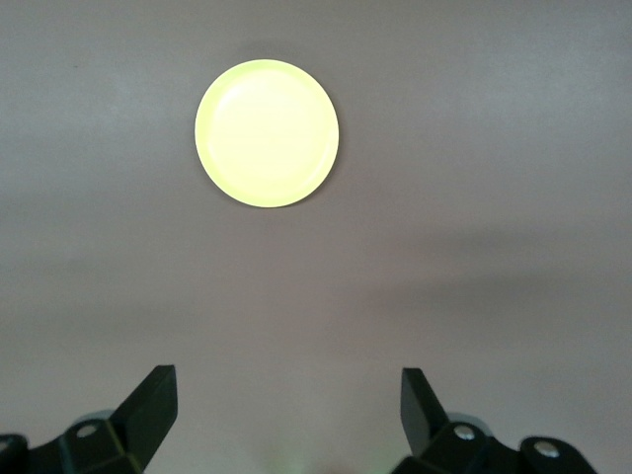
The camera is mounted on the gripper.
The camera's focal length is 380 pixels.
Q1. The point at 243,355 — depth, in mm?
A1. 574mm

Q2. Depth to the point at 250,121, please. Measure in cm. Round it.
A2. 50cm

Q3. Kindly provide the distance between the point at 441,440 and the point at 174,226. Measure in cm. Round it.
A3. 49cm

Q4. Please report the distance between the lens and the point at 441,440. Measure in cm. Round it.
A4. 10cm

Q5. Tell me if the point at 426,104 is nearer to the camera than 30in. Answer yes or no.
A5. yes

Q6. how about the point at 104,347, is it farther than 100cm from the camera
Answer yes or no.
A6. no

